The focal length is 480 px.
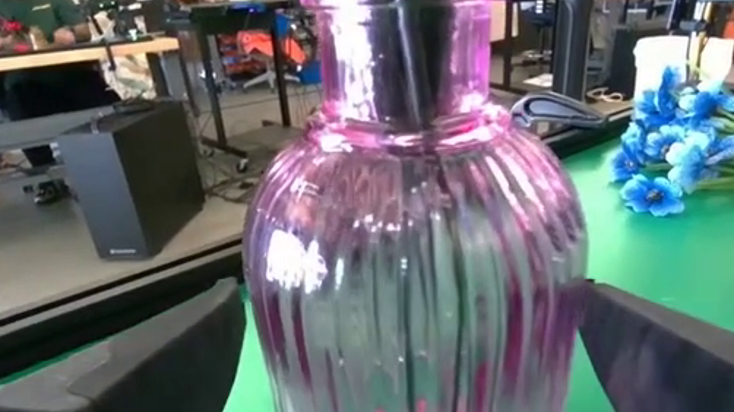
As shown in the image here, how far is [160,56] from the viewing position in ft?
8.154

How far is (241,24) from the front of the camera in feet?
9.533

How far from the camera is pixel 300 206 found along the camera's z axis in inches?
3.00

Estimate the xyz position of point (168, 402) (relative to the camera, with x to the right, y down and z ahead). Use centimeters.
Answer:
(-3.1, 3.1, 7.3)

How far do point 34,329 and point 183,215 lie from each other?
2.267 meters

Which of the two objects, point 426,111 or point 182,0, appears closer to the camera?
point 426,111

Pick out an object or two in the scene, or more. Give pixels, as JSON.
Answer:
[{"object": "pink ribbed glass vase", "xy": [413, 273]}]

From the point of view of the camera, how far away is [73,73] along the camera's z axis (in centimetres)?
238.0

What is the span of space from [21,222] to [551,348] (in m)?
3.063

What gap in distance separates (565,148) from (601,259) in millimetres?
154

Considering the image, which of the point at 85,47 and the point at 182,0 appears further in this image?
the point at 182,0

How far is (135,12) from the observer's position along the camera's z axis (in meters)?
2.674

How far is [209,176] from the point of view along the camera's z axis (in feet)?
9.627

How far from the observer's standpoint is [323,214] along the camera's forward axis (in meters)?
0.073

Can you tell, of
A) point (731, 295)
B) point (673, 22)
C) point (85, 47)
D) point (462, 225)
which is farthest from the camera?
point (85, 47)

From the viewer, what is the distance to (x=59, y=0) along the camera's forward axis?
98.58 inches

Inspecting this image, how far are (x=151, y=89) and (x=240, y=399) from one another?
107.95 inches

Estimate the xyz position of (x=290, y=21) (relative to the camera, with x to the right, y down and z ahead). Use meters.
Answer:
(-0.504, -1.215, 3.149)
